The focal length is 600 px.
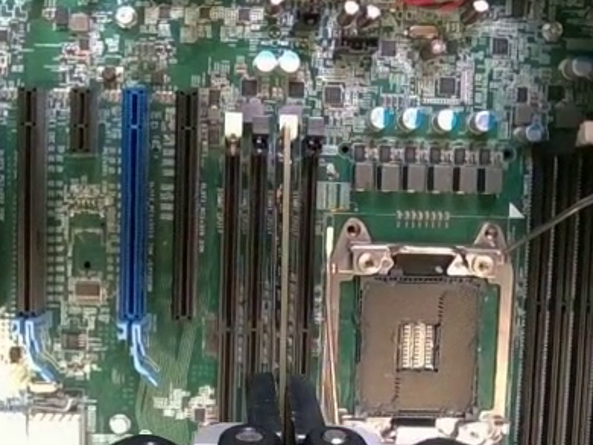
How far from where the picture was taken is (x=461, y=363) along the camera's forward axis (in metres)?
0.253

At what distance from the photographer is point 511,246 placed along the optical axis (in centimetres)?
24.4

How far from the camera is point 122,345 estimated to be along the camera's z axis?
0.775 ft

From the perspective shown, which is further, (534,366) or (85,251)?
(534,366)

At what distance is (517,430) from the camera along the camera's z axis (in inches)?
10.23

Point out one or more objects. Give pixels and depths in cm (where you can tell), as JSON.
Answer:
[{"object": "ram", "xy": [286, 246]}, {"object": "CPU socket", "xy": [414, 337], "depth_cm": 25.0}]

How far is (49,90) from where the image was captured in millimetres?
227

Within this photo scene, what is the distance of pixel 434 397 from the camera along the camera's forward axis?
252 mm

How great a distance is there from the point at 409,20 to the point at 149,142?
0.114 meters

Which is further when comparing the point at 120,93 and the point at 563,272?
the point at 563,272

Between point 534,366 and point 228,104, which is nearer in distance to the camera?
point 228,104

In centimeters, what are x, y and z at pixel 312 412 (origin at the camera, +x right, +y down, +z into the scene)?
(0.3, 4.2, 13.2)

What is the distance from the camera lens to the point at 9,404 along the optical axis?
0.231m

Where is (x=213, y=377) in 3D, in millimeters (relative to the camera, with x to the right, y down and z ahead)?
(-34, 63, 241)

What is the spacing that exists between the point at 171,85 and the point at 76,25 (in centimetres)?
4.3

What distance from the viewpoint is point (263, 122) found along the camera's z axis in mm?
217

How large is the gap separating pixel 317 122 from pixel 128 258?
0.288ft
